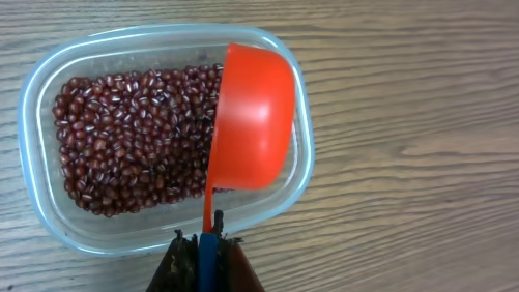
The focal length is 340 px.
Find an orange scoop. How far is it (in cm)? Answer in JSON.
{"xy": [256, 94], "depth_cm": 11.9}
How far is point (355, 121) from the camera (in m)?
0.30
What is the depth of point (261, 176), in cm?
12.6
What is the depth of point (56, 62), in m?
0.17
